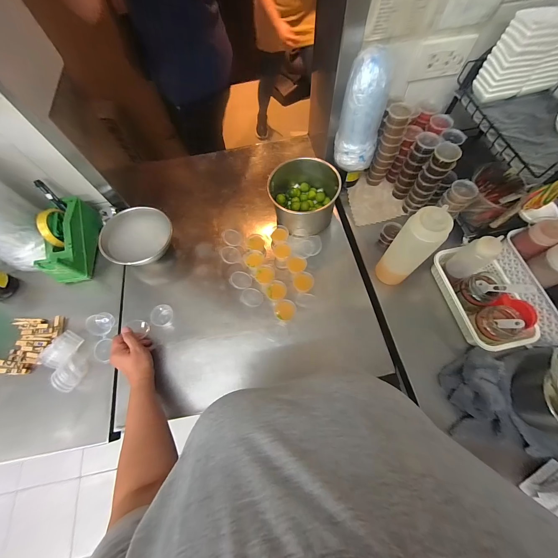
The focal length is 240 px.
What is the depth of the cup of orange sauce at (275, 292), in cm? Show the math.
Edge pixels: (265, 290), (287, 290)
Physical size ≈ 5.2 cm
Size in the image = 287 - 265 = 22 px
Distance from the camera = focal length × physical size / size in the image = 240 × 5.2 / 22 = 56.7 cm
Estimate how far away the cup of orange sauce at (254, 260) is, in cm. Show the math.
Edge pixels: (244, 259), (264, 259)
Physical size ≈ 5.3 cm
Size in the image = 264 - 244 = 20 px
Distance from the camera = focal length × physical size / size in the image = 240 × 5.3 / 20 = 63.6 cm
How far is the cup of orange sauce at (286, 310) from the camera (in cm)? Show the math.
Edge pixels: (285, 299), (285, 322)
Physical size ≈ 5.4 cm
Size in the image = 322 - 299 = 23 px
Distance from the camera = focal length × physical size / size in the image = 240 × 5.4 / 23 = 56.3 cm
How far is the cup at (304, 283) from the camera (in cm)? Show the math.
Edge pixels: (292, 282), (314, 282)
Physical size ≈ 5.4 cm
Size in the image = 314 - 292 = 22 px
Distance from the camera = focal length × physical size / size in the image = 240 × 5.4 / 22 = 58.9 cm
